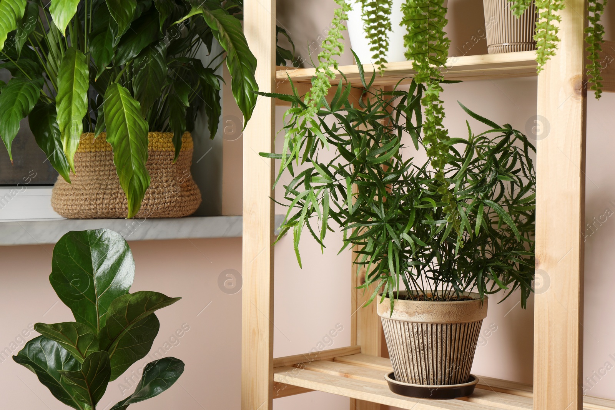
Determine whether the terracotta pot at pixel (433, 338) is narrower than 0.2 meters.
yes

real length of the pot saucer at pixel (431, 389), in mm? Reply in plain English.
Along its longest axis, the pot saucer at pixel (431, 389) measures 123 millimeters.

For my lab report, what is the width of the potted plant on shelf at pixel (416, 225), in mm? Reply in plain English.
For the potted plant on shelf at pixel (416, 225), the width is 376 millimeters.

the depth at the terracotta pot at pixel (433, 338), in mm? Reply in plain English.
The terracotta pot at pixel (433, 338) is at a depth of 1258 millimeters.

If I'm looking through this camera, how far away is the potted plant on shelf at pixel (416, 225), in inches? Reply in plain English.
The distance between the lens and the potted plant on shelf at pixel (416, 225) is 50.1 inches.

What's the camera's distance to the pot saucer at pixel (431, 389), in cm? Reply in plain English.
The estimated depth of the pot saucer at pixel (431, 389) from the camera is 126.0 centimeters.

